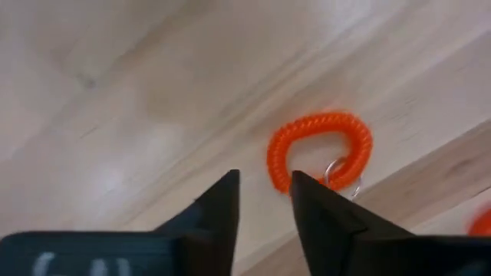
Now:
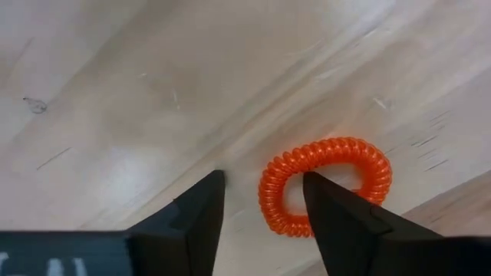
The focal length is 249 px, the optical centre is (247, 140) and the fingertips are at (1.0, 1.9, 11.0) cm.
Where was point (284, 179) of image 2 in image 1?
[287, 144]
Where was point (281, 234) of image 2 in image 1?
[283, 193]
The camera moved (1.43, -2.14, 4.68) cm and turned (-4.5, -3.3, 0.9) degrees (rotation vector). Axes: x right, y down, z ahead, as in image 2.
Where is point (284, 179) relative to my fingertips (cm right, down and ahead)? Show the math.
Match in image 1: (287, 144)
Lens distortion: small
With the camera's turn undone = (287, 144) rotated by (4.5, 3.3, -0.9) degrees = (302, 124)
Parallax in y = 124 - 179 = -55 px
Pixels from centre = 124 - 140 = -16 px
Depth = (focal length · move down - pixels from centre · move ahead) / parallax = (249 · (-2.14) - (-16) · 4.68) / (-55) = (-532.86 - (-74.88)) / (-55) = -457.98 / (-55) = 8.3 cm
Right of the camera = (x - centre x) · depth / focal length = (284 - 247) · 8.3 / 249 = 1.2 cm
Down from the camera = (y - centre y) · depth / focal length = (179 - 140) · 8.3 / 249 = 1.3 cm
From the fingertips = (right, down, depth) - fingertips = (1.2, 1.3, 8.3) - (1.0, 1.9, 11.0) = (0.2, -0.6, -2.7) cm
Is that point where the fingertips would close? maybe
